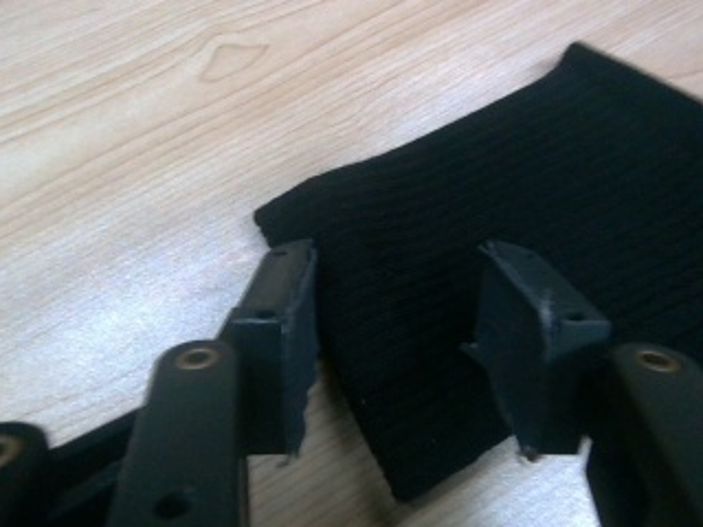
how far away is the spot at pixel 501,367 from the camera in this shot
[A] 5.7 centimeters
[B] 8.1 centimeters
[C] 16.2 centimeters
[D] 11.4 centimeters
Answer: B
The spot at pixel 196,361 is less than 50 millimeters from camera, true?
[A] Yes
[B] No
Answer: B
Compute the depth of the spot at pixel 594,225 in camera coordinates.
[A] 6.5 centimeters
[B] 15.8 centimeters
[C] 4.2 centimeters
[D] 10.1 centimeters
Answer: D
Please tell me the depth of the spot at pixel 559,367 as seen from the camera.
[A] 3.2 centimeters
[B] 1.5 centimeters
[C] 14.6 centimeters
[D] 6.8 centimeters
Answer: D
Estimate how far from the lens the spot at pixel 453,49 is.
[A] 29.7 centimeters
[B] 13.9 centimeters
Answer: B
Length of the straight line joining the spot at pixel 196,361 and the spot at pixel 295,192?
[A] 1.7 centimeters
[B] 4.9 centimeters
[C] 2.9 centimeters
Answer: B
